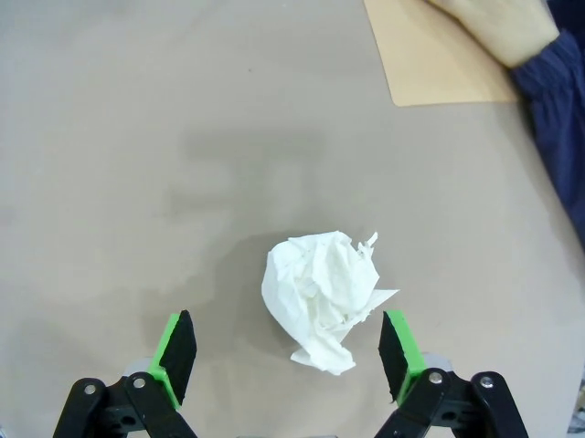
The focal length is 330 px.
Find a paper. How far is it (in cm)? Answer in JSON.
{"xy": [320, 282], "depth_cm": 16.0}
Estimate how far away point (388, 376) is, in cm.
11.6
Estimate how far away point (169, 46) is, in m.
0.172
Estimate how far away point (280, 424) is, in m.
0.199
